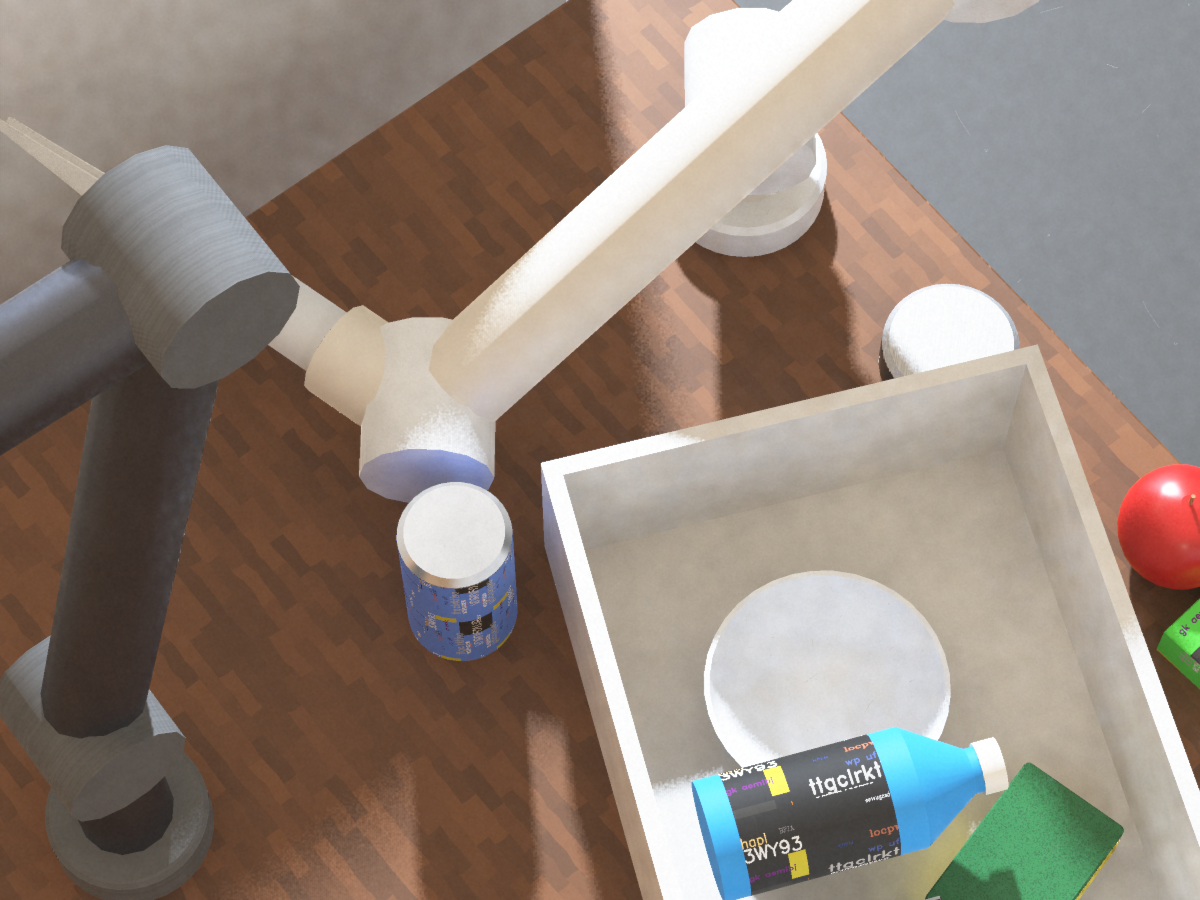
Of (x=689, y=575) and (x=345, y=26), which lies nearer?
(x=689, y=575)

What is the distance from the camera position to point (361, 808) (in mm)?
1841

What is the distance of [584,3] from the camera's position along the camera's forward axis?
6.818 ft

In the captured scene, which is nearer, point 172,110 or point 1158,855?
point 1158,855

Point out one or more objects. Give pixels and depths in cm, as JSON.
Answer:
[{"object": "bottle", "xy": [837, 807], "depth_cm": 172.0}]

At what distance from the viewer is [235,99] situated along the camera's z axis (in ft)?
7.082

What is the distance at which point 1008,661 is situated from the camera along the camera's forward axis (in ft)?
6.157

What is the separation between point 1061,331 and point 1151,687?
114.0 centimetres

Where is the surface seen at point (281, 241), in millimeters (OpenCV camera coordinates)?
(-203, -133, 2002)

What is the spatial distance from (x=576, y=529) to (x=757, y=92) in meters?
0.267

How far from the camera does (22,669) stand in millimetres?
1652

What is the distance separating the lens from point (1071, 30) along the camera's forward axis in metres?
2.990

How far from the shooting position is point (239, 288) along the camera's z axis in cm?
132.1

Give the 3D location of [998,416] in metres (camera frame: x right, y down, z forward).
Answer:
(0.240, -0.020, 1.889)

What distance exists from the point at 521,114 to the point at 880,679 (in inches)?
17.81

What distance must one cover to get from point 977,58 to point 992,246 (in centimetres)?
20.3

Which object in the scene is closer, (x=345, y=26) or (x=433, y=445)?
(x=433, y=445)

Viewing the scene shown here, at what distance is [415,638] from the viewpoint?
74.27 inches
